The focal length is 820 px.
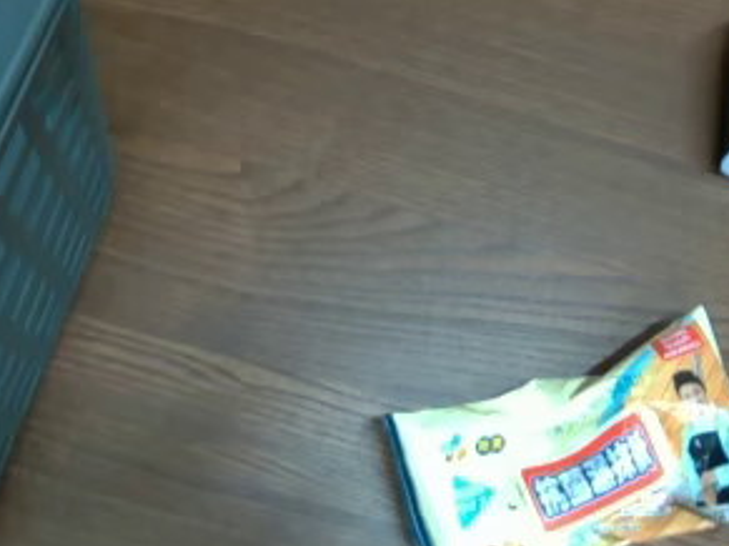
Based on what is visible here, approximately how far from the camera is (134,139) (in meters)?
0.525

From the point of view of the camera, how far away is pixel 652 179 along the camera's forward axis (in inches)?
21.77

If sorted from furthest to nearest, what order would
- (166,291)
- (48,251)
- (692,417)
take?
(166,291)
(692,417)
(48,251)

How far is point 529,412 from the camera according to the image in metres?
0.487

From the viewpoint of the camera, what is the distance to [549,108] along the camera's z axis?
55.8 centimetres

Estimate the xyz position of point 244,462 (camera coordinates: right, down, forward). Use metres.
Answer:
(-0.071, 0.113, 0.483)

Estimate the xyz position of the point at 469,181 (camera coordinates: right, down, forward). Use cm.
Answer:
(7.0, -6.0, 54.0)

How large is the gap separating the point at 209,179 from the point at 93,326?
0.115 metres

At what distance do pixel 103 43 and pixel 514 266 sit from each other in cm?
30.0

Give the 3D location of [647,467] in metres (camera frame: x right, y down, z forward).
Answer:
(0.164, 0.113, 0.457)

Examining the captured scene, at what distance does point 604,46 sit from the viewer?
0.573 metres

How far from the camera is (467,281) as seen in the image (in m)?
0.523

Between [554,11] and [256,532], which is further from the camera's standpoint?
[554,11]

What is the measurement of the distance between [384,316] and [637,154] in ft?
0.692

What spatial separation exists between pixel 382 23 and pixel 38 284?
297 mm

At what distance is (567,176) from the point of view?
0.547 m

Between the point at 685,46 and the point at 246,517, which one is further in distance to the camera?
the point at 685,46

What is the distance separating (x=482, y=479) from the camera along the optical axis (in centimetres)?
46.2

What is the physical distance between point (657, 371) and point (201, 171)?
308 mm

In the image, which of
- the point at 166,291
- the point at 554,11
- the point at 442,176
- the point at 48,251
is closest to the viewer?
the point at 48,251

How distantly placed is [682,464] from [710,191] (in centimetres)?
20.2

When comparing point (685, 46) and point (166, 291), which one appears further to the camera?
point (685, 46)

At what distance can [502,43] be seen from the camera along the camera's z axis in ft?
1.858
